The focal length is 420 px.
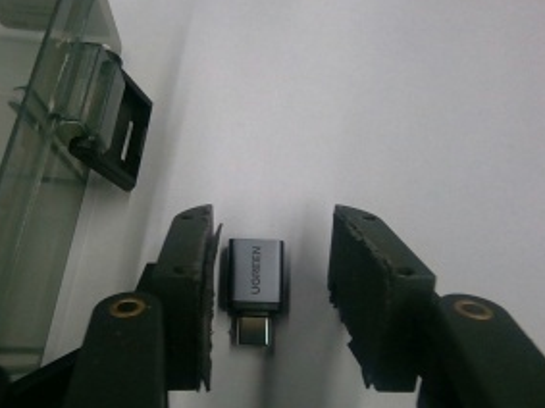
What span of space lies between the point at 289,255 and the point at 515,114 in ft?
0.283

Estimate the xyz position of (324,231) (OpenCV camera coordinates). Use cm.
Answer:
(1.4, 0.8, 11.9)

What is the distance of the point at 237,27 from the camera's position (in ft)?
0.460

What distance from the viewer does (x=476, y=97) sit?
140 mm

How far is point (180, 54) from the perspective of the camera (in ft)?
0.442

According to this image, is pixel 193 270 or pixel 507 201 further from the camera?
pixel 507 201

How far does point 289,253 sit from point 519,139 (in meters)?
0.081

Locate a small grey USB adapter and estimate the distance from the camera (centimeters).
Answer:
(257, 280), 10.4 centimeters

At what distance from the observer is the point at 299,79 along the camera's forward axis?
0.135 meters

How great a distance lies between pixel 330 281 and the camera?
0.336 ft

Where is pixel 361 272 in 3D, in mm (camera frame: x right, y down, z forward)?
(16, 13, 78)

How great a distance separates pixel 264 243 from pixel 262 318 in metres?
0.019

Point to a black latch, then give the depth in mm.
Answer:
[118, 143], 101 mm

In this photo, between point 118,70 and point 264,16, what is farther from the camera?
point 264,16

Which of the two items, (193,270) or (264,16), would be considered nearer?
(193,270)

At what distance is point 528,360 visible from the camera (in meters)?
0.056

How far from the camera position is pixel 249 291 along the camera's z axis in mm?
103

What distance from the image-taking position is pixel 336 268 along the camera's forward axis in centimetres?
9.1
